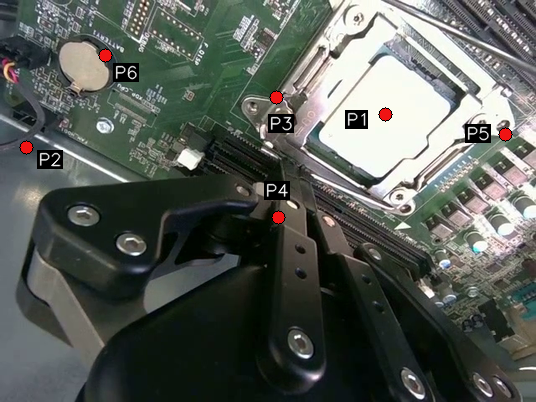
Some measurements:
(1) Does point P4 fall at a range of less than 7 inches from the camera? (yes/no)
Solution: Yes
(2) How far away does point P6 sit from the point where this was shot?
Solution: 5.2 inches
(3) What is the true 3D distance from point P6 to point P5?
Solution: 6.8 inches
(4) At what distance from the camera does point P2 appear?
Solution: 5.7 inches
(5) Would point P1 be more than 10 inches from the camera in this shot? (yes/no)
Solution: No
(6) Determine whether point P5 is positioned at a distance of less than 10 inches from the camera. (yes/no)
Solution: Yes
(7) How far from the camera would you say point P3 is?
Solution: 5.4 inches
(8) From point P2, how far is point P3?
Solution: 4.4 inches
